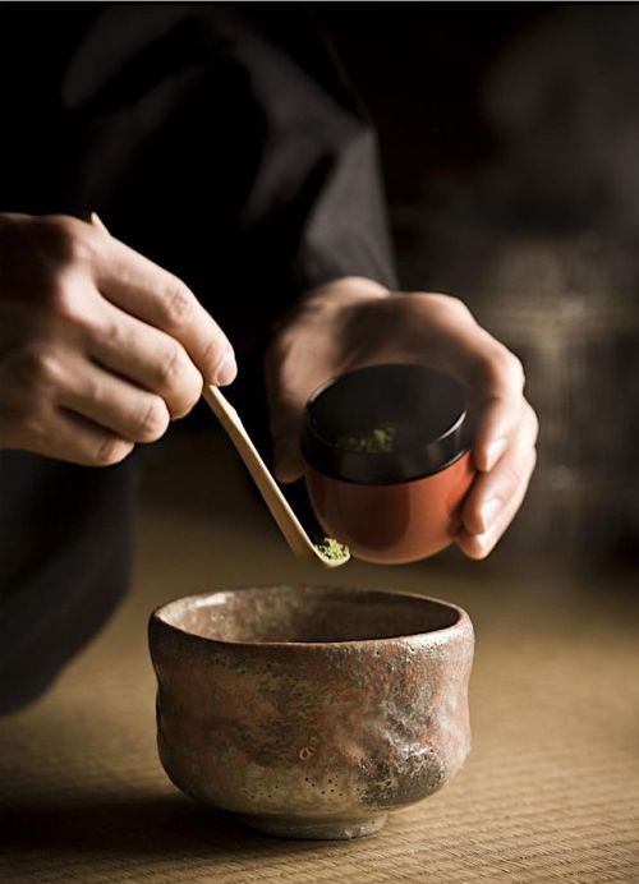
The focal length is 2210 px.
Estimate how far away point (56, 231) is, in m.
0.797
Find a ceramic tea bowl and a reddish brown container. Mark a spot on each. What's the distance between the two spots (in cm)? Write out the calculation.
Ceramic tea bowl: at (311, 704), depth ≈ 79.1 cm
Reddish brown container: at (389, 460), depth ≈ 88.1 cm
Gap across the image ≈ 9.2 cm
Depth gap = 88.1 − 79.1 = 9.0 cm
Total distance = √(gap across the image² + depth gap²) = √(9.2² + 9.0²) = 12.9 cm
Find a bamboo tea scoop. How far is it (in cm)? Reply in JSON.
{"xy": [266, 478], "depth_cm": 85.2}
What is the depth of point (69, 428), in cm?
81.9
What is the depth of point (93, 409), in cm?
81.0
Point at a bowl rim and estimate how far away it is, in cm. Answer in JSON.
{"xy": [312, 647], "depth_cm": 78.8}
